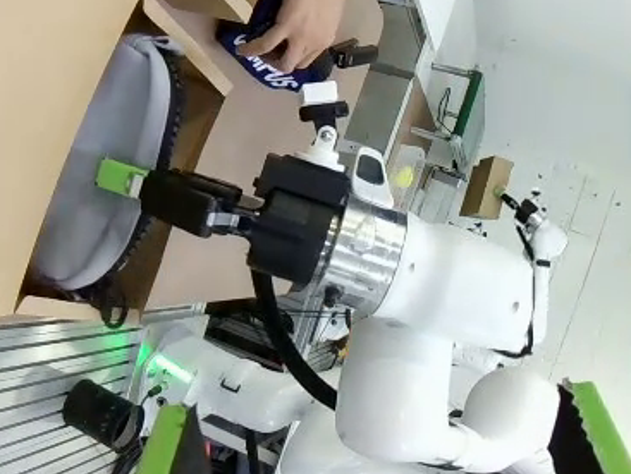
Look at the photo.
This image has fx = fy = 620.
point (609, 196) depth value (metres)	3.51
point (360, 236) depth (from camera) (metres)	0.44
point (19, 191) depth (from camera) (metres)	0.36
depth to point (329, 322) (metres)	2.16
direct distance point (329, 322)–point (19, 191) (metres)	1.85
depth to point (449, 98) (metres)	2.37
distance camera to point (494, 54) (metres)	3.77
